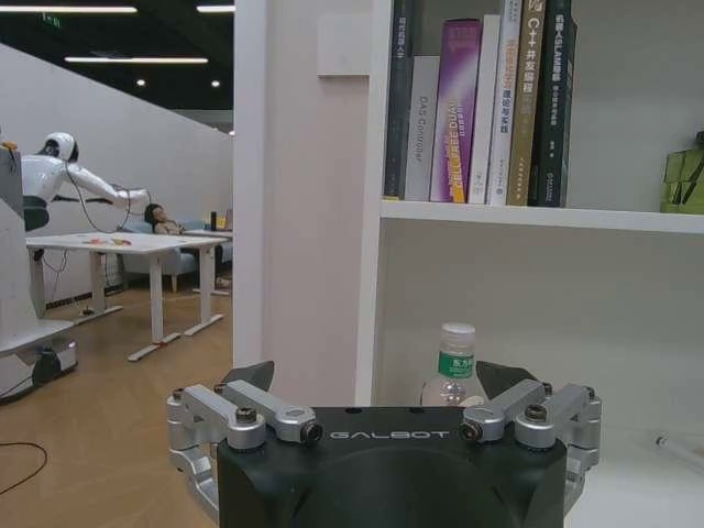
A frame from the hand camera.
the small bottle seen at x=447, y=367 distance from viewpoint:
48.0 centimetres
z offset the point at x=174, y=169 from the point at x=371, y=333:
495.7 centimetres
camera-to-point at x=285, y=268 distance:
71.1 centimetres
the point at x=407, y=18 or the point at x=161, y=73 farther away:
The point at x=161, y=73
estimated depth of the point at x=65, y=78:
379.2 centimetres
